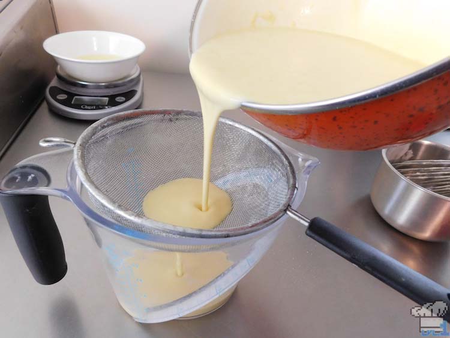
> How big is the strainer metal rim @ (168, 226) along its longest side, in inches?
Roughly 8.2in
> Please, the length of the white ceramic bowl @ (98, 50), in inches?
Roughly 5.3in
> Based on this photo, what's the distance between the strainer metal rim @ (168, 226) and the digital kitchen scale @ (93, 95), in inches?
Roughly 14.5in
